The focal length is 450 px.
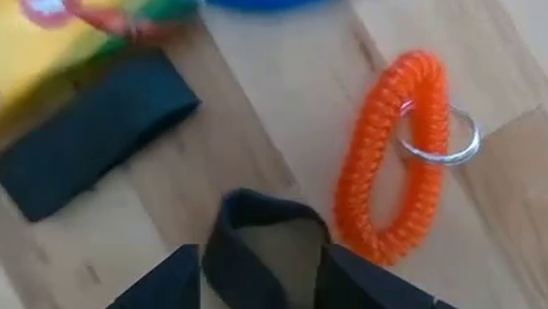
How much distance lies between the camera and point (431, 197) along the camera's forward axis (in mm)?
137

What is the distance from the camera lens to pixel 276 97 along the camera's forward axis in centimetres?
14.0

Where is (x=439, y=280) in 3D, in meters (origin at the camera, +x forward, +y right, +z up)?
(0.142, 0.051, -0.039)

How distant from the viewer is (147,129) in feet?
0.392

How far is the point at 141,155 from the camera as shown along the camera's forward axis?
0.131 meters

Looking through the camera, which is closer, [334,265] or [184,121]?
[334,265]

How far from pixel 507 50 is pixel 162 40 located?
0.110 meters

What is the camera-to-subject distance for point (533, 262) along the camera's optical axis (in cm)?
14.8

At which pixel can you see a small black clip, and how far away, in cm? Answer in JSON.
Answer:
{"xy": [269, 279], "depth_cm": 12.0}

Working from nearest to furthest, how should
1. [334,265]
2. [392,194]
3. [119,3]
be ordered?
[334,265]
[119,3]
[392,194]

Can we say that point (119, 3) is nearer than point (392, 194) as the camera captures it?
Yes

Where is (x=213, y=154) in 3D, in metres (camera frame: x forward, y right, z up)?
(0.135, -0.018, 0.000)

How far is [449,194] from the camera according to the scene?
0.146 metres

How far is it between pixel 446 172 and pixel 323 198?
0.132ft

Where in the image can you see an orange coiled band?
(392, 154)

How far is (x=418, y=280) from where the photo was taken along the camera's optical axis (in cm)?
14.1

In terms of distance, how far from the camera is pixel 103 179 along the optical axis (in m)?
0.128

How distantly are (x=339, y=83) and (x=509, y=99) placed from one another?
0.056 m

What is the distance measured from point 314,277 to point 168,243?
0.045 meters
